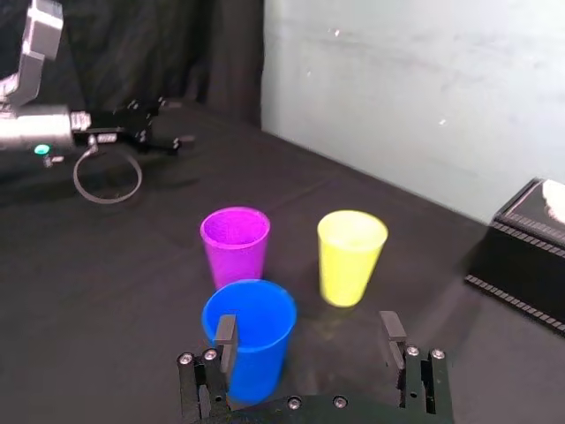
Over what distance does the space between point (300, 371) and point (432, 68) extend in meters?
0.682

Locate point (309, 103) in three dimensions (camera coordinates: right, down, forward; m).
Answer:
(0.067, -0.328, 1.000)

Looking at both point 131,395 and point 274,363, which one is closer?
point 274,363

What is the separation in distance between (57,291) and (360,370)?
311 millimetres

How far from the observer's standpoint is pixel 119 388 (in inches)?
10.85

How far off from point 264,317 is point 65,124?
1.134 ft

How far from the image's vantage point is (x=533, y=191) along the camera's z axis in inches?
14.98

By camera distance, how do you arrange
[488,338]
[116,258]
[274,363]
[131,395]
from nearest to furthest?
[274,363] → [131,395] → [488,338] → [116,258]

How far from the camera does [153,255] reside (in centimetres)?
40.9

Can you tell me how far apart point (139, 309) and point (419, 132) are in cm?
69.7

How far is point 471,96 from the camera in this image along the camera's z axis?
2.249 ft

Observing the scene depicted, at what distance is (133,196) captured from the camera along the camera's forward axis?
515 mm

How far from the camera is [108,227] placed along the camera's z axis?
450mm

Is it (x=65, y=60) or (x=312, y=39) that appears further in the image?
(x=312, y=39)

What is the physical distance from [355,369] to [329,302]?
77 millimetres

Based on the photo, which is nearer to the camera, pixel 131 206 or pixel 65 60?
pixel 131 206

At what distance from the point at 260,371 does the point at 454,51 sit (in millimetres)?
711

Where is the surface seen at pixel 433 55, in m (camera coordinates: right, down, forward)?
(0.304, -0.335, 0.710)

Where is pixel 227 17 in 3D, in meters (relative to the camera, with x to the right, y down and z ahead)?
(-0.150, -0.513, 0.883)

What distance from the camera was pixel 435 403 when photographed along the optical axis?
132 millimetres

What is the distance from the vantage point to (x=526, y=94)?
0.619 metres

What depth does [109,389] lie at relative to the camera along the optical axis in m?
0.274

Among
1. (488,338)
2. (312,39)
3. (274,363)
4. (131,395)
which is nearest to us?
(274,363)
